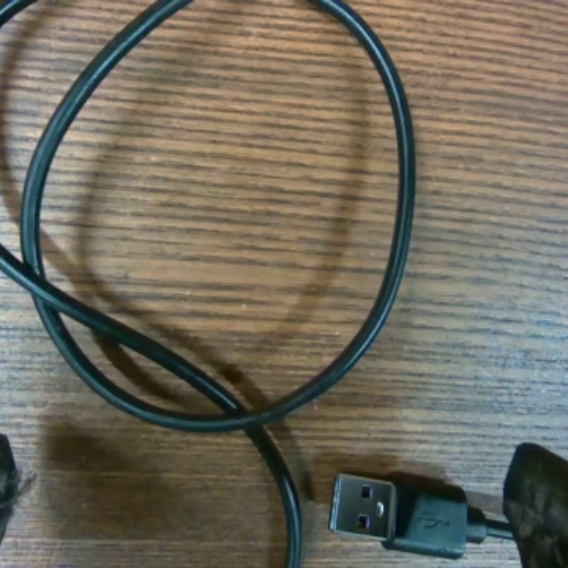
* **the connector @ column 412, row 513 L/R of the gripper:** Right.
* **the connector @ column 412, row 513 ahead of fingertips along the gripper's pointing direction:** 0.7 centimeters.
